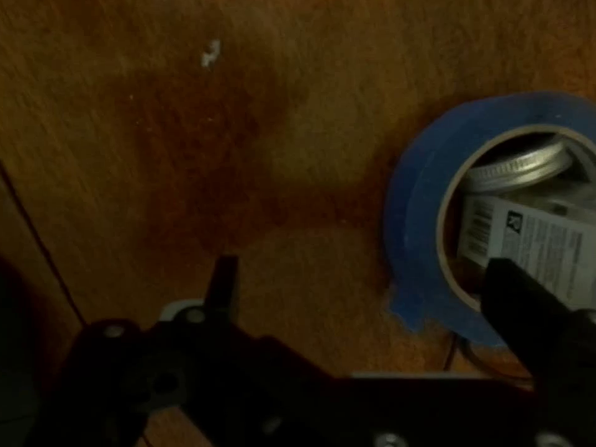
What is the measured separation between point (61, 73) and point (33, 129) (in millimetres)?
23

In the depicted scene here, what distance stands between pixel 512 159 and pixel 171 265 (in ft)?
0.465

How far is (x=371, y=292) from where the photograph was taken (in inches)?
8.48

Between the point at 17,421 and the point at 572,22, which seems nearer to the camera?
the point at 17,421

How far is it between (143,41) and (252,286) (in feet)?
0.356

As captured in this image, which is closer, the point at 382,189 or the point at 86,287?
the point at 86,287

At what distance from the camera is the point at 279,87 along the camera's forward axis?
18.3 centimetres

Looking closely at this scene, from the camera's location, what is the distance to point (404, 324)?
0.724 ft

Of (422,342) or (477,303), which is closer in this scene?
(477,303)

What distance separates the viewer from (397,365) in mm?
229

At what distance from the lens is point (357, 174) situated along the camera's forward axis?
0.200 m

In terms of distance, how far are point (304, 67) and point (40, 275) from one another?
13.6cm

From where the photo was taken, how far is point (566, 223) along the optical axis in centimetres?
15.7

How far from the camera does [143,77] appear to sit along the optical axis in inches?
6.70

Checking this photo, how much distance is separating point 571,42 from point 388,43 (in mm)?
86

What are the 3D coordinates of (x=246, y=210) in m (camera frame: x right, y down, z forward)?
(-0.022, -0.006, 0.192)

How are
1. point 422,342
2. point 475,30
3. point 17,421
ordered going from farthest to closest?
1. point 422,342
2. point 475,30
3. point 17,421

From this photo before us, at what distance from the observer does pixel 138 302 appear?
190 mm

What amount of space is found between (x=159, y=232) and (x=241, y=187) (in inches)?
1.53

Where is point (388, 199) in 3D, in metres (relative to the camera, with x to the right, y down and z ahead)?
(0.039, -0.010, 0.201)

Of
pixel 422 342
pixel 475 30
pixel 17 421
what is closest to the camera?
pixel 17 421

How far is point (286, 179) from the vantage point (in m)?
0.193

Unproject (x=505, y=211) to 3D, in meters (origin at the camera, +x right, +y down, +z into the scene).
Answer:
(0.081, -0.005, 0.184)
